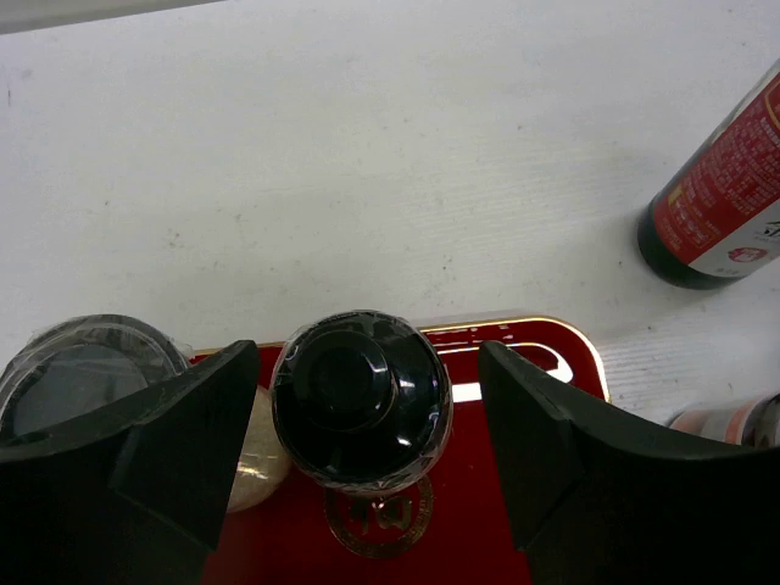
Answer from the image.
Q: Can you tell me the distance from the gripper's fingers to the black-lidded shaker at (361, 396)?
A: About 1.3 in.
